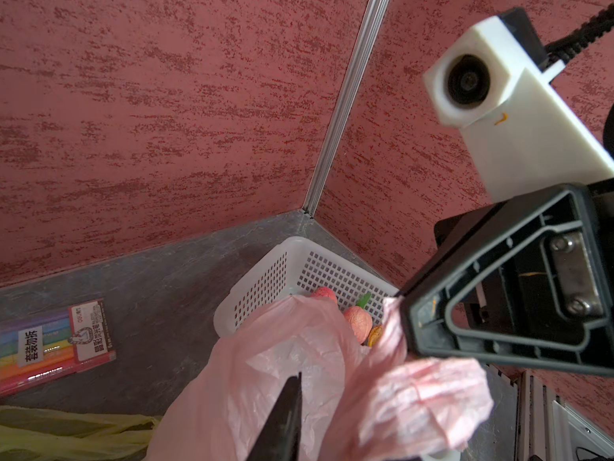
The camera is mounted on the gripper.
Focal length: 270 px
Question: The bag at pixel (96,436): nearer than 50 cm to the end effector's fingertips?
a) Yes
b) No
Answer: a

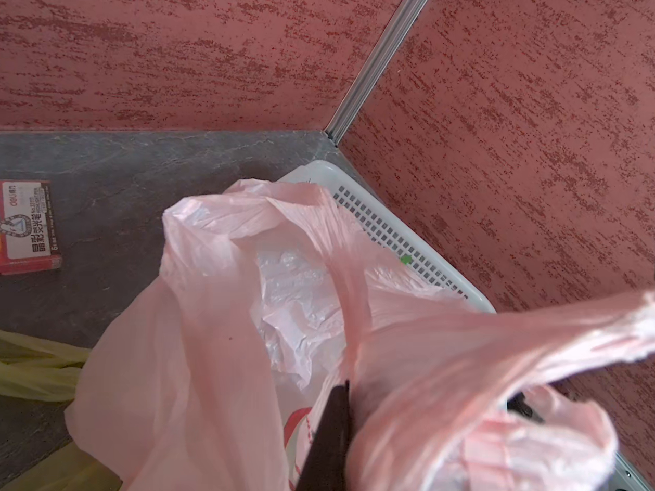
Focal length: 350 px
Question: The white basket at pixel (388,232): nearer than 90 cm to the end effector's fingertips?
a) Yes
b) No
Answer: a

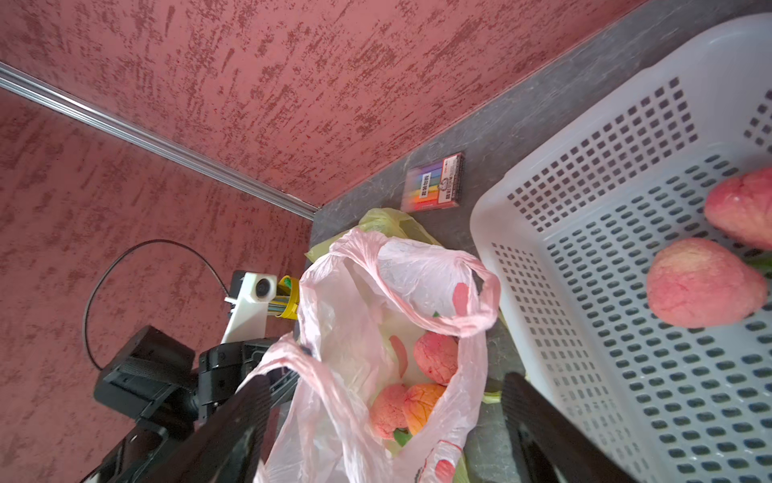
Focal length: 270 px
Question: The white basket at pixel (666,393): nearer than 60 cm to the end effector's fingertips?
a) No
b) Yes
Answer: b

